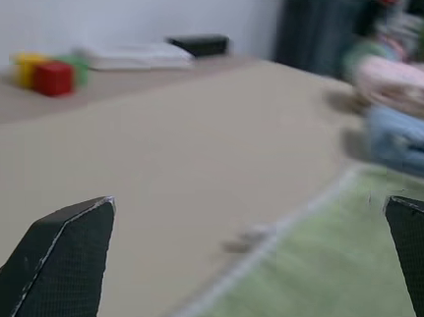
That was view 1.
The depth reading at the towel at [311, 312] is 23.5 centimeters.
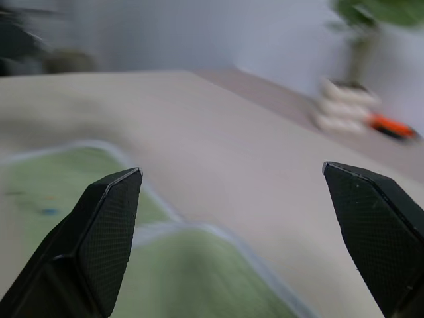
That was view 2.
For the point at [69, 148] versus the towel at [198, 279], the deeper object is the point at [69, 148].
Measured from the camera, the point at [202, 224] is 22.6 centimeters away.
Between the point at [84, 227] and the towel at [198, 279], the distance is 13.7 centimeters.
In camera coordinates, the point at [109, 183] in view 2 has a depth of 7.5 centimeters.
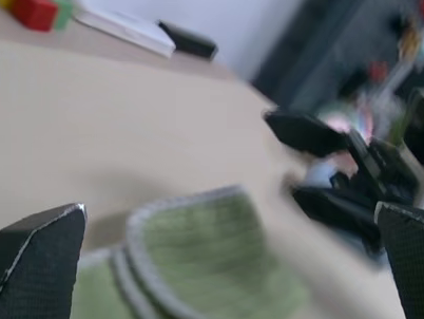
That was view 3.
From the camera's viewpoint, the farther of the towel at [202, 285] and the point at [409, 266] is the towel at [202, 285].
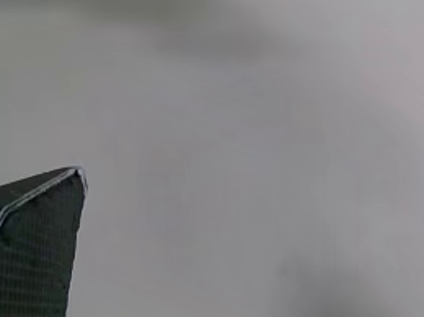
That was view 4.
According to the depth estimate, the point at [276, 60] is 28.7 centimeters from the camera.
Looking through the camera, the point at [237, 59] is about 29.2 centimeters away.
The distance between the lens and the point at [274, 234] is 21.0 centimeters.
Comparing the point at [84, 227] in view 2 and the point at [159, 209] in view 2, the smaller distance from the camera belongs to the point at [84, 227] in view 2.
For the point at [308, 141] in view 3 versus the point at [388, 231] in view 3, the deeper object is the point at [308, 141] in view 3.
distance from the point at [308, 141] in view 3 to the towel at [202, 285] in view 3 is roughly 13.7 centimeters
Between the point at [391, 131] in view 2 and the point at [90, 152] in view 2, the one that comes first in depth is the point at [90, 152] in view 2.
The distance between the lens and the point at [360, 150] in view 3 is 31.4 centimeters.
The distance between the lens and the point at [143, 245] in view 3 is 27.1 centimeters.
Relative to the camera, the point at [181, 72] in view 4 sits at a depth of 28.9 centimeters.
